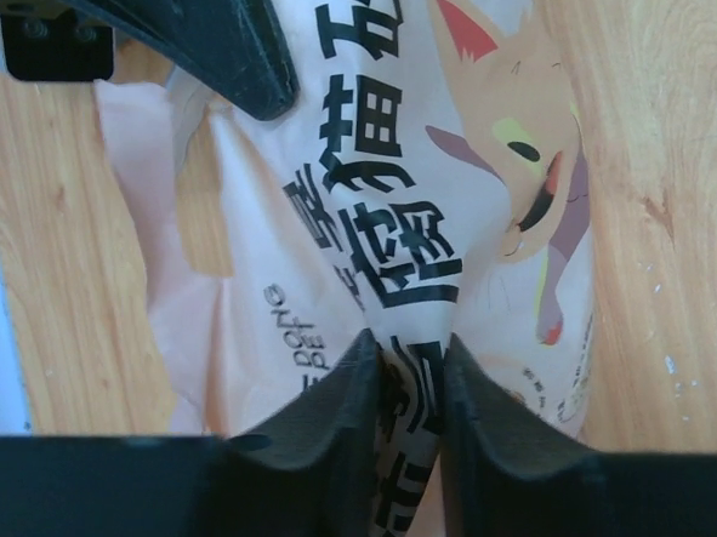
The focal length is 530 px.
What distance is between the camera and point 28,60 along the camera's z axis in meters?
0.222

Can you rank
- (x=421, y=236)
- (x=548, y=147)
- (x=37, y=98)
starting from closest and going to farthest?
1. (x=421, y=236)
2. (x=548, y=147)
3. (x=37, y=98)

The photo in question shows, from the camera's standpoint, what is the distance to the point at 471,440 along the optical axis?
0.250 ft

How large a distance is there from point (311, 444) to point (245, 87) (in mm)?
89

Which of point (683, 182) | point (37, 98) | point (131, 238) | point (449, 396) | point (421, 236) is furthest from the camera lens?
point (37, 98)

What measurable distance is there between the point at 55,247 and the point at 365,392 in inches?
16.54

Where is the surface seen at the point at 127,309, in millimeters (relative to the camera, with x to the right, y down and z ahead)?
(-170, 31, 409)

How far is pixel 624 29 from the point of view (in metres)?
0.243

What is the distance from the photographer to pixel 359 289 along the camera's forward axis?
0.122m

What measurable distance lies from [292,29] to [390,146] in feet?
0.116

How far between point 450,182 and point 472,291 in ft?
0.100

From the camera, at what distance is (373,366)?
113mm

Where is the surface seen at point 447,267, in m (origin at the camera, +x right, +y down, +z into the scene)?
(0.021, 0.000, 0.121)

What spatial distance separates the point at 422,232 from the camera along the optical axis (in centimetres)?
12.2

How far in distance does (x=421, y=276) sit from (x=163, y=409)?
33.6cm

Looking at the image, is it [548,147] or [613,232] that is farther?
[613,232]

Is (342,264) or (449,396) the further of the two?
(342,264)

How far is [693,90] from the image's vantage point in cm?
23.0

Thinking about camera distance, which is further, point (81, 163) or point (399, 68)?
point (81, 163)

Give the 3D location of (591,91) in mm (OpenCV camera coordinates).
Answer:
(116, -88, 251)

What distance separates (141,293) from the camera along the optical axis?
1.317ft

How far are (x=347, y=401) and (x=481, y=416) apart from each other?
0.078 feet

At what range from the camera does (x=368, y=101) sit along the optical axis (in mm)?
121
